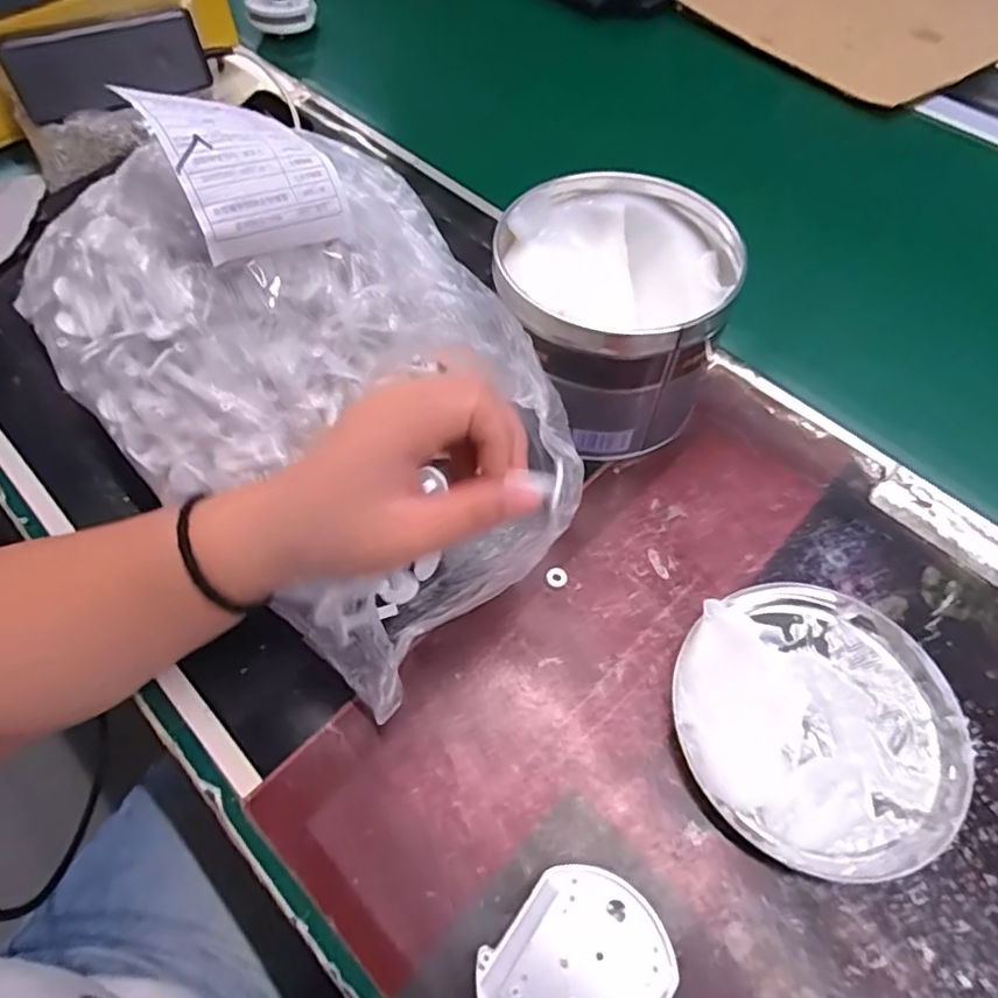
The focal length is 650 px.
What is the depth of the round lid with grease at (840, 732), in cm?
30.0
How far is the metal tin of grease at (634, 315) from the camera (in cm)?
37.5
